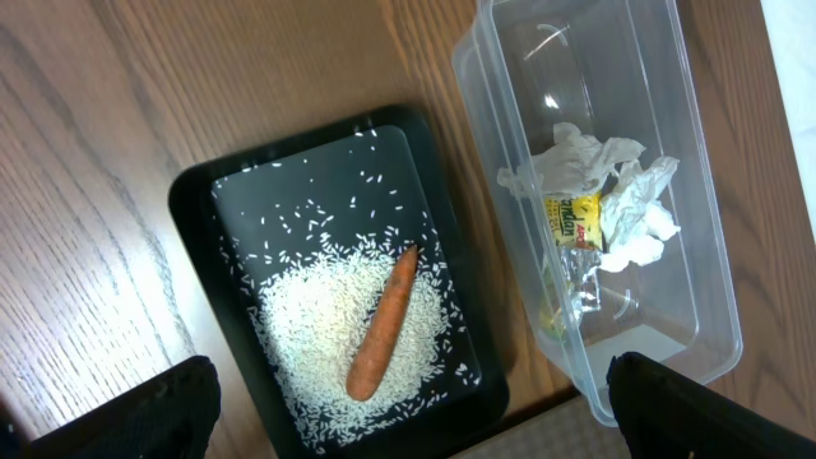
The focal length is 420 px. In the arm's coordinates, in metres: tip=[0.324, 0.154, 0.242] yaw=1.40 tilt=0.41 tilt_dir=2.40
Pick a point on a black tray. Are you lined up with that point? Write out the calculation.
Black tray: at (233, 190)
Spot straight below the gripper: (339, 237)
Offset right in the image ≈ -0.080 m
Offset up in the image ≈ 0.038 m
Image right, in the arm's axes = (cos(yaw), sin(yaw)) = (cos(1.40), sin(1.40)) = (0.170, 0.985)
Image up, in the arm's axes = (-sin(yaw), cos(yaw)) = (-0.985, 0.170)
Move = offset right * image right + offset up * image up = -0.080 * (0.170, 0.985) + 0.038 * (-0.985, 0.170) = (-0.051, -0.072) m
Target = tip + move = (0.324, 0.154) + (-0.051, -0.072) = (0.273, 0.082) m
Distance to move = sqrt((-0.051)^2 + (-0.072)^2) = 0.088 m
Lined up (within 0.02 m)? 0.088 >= 0.02, so no
